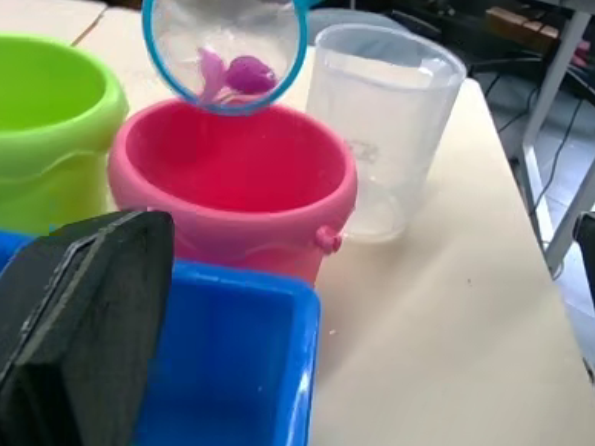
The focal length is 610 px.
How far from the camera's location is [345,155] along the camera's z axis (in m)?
0.28

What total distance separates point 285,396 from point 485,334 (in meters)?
0.18

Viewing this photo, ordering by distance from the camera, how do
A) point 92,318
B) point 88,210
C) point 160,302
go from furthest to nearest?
point 88,210 → point 160,302 → point 92,318

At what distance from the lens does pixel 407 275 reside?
0.37m

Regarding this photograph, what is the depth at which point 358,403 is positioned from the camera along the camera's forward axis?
0.931 ft

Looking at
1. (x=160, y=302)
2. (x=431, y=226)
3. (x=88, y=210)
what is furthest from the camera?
(x=431, y=226)

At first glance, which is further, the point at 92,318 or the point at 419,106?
the point at 419,106

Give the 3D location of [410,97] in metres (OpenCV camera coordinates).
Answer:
(0.062, -0.069, 0.331)

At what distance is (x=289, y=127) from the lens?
0.32 metres

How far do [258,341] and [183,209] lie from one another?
0.06m

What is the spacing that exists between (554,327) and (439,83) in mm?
161

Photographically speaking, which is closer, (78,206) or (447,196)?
(78,206)

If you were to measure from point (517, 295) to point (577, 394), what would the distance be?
0.08 m

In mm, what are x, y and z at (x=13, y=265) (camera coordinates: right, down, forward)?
(-33, 5, 71)

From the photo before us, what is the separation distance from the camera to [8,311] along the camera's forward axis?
64 millimetres

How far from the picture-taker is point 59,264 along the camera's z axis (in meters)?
0.07

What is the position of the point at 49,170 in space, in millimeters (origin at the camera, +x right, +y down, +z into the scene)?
(-107, -22, 269)

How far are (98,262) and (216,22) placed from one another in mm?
238

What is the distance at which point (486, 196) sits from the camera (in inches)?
18.05

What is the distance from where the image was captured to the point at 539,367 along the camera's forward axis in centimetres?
32.3

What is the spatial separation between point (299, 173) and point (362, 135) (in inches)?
1.96

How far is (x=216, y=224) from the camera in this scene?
0.23m

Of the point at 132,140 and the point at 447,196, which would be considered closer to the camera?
the point at 132,140
